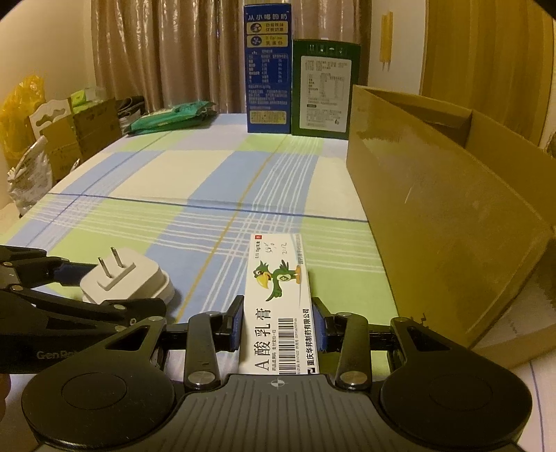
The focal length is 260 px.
### What's the distance to the spot at 453,93 from the camera position? Tell me briefly.
In this image, the depth of the spot at 453,93 is roughly 0.470m.

### What's the distance to the spot at 172,403 from the camera position? Tell me briefly.
In this image, the depth of the spot at 172,403 is roughly 0.045m.

### What's the distance to the spot at 340,23 from the camera position? Tell me briefly.
In this image, the depth of the spot at 340,23 is roughly 0.924m.

### What's the distance to the spot at 463,119 from the camera position? Tell me briefly.
In this image, the depth of the spot at 463,119 is roughly 0.287m.

### What's the distance to the spot at 469,252 from the camera position? Tell me briefly.
In this image, the depth of the spot at 469,252 is roughly 0.090m.

